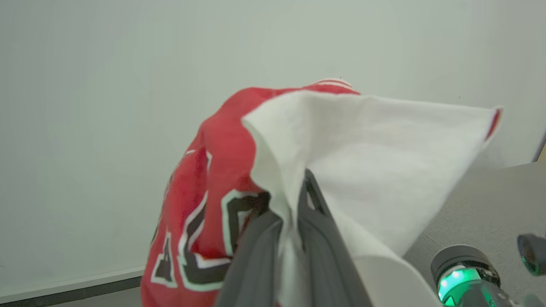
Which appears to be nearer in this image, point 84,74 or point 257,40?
point 84,74

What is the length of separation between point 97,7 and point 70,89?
0.555 feet

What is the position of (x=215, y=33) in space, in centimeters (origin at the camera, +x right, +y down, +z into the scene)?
(-12.8, -27.1, 58.5)

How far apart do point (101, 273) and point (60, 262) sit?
101 millimetres

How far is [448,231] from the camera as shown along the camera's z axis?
0.526 m

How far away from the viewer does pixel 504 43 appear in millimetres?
927

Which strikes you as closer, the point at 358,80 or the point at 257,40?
the point at 257,40

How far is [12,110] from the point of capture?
0.501 m

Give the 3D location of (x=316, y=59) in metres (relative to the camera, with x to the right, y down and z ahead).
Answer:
(0.119, -0.255, 0.694)

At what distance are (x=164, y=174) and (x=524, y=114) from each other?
1611 mm

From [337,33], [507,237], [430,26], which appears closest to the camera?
[507,237]

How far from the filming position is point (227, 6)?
1.882ft

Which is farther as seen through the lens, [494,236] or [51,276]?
[51,276]

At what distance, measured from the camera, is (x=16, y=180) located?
0.543 metres

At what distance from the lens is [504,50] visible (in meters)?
0.945

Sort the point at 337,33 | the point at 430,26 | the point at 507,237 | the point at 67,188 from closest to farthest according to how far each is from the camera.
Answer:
the point at 507,237
the point at 67,188
the point at 337,33
the point at 430,26

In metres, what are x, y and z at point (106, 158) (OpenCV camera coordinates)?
(-0.378, 0.012, 0.594)

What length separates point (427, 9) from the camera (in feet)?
2.480

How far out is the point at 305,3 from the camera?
63.0 centimetres

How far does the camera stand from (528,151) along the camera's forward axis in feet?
4.324

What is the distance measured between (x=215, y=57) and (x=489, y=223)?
72.0 centimetres

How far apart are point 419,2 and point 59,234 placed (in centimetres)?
114.9
